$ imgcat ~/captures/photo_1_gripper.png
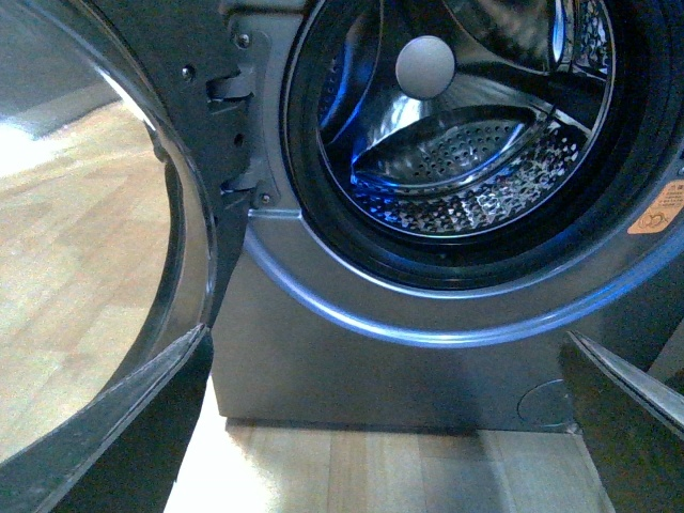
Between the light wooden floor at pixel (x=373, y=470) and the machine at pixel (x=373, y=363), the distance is 17.0 cm.
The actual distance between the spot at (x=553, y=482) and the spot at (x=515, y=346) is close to 23.0 cm.
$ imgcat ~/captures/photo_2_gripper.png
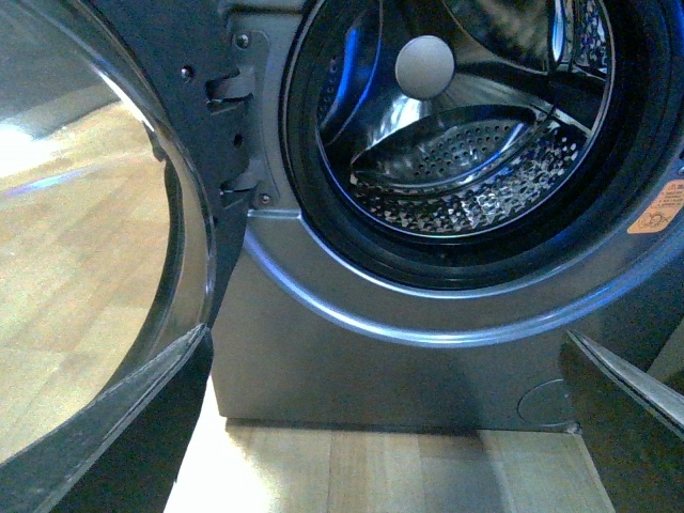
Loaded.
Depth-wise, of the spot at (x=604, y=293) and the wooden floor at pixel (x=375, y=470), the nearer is the spot at (x=604, y=293).
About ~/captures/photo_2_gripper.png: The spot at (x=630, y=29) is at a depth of 37.0 cm.
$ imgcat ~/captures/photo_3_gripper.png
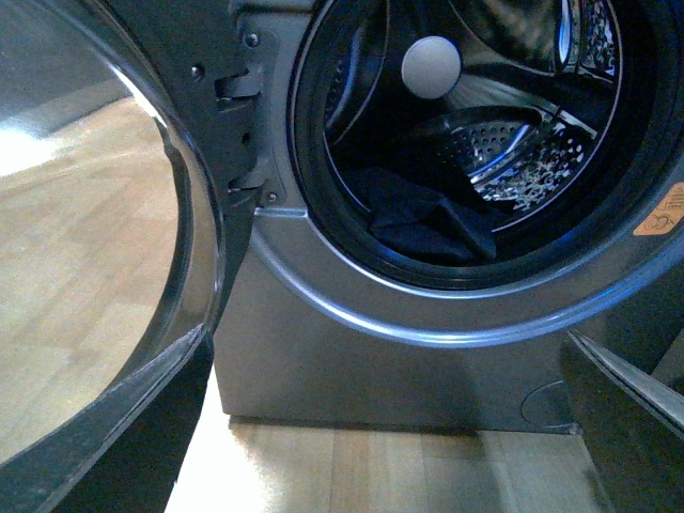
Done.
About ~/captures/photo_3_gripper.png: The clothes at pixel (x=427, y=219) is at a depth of 49.8 cm.
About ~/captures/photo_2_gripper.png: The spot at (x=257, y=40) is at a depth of 35.6 cm.
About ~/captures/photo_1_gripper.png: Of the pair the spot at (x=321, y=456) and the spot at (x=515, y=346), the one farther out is the spot at (x=321, y=456).
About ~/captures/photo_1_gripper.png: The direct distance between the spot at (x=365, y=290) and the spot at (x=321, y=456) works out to 28.8 cm.
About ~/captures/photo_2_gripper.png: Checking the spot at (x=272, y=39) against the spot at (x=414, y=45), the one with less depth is the spot at (x=272, y=39).
